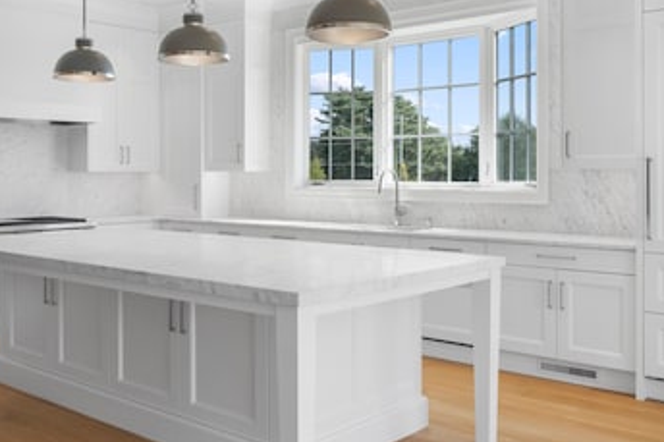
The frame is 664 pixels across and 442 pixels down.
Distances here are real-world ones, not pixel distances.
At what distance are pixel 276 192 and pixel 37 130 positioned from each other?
7.00ft

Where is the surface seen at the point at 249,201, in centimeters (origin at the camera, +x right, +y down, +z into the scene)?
(-74, -18, 680)

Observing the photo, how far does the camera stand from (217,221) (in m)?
6.27

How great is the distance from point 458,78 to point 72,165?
3.38m

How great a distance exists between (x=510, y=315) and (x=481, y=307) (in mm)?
1487

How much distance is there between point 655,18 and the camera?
4.17m

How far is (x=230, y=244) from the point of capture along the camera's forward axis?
12.5ft

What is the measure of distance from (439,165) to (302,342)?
3.63 m

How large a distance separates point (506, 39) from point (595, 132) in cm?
109

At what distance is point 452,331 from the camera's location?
5.06 m

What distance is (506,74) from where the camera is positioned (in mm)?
5465

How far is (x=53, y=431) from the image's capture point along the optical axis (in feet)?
11.7

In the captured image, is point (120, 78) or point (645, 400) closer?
point (645, 400)

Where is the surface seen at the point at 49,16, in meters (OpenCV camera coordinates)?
(-2.31, -1.67, 5.98)

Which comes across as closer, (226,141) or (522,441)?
(522,441)

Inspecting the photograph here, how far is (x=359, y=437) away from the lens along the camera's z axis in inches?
130

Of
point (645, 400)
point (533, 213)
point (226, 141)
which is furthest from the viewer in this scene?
point (226, 141)

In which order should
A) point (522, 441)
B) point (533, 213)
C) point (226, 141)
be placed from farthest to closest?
1. point (226, 141)
2. point (533, 213)
3. point (522, 441)

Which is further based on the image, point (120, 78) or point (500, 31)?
point (120, 78)

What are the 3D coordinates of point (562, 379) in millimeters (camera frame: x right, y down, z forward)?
(1336, 919, 4679)

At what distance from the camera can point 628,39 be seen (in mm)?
4585

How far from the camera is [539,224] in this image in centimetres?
522

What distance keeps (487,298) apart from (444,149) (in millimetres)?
2602
